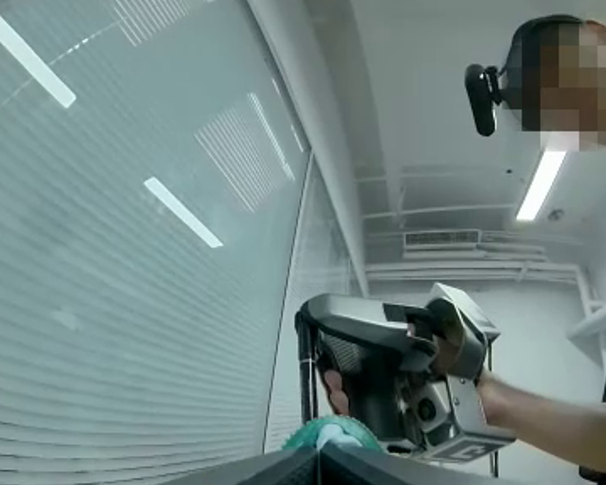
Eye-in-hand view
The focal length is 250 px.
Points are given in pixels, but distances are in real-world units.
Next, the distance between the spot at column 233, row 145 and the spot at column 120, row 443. 31.7 in
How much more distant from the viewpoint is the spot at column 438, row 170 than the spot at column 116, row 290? 86.8 in
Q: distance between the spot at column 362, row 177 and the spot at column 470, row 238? 54.7 in
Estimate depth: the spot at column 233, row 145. 31.1 in
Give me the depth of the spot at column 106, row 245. 15.1 in
